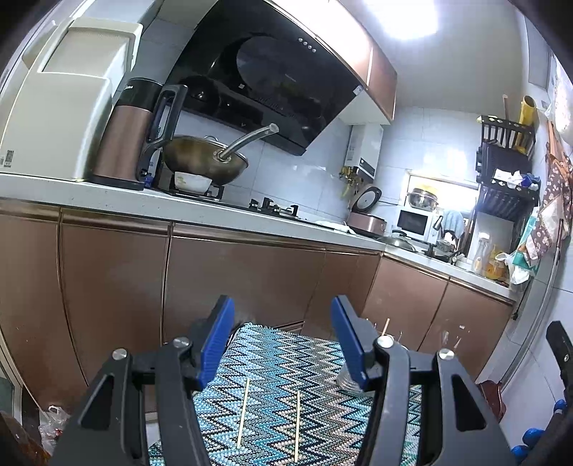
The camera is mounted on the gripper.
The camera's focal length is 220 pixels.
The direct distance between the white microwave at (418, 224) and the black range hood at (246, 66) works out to 159 cm.
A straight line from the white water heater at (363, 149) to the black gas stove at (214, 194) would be 129 cm long.
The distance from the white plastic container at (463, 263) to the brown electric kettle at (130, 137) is 194 cm.
